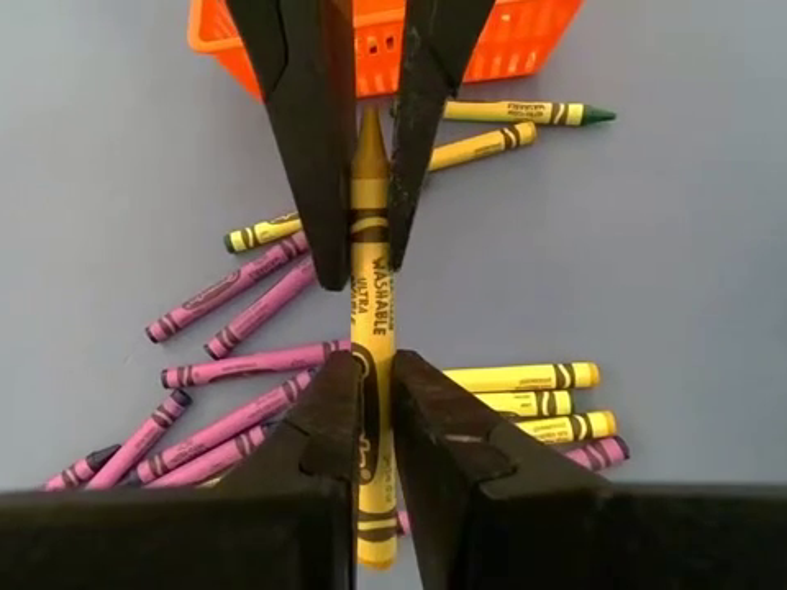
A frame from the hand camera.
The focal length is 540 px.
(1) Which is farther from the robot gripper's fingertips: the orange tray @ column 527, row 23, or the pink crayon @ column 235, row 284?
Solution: orange tray
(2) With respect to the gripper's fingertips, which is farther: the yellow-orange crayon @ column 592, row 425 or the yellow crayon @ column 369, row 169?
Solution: yellow-orange crayon
